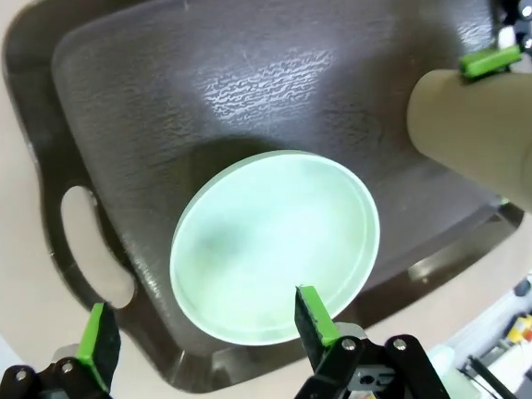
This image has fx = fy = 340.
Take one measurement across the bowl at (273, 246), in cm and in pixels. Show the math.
Actual span ≈ 11.1 cm
Opposite edges: (177, 300), (369, 192)
Span in the image = √((369 - 177)² + (300 - 192)²) = 220 px
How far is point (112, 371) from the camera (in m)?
0.117
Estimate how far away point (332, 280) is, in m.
0.194
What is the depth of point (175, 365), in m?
0.234
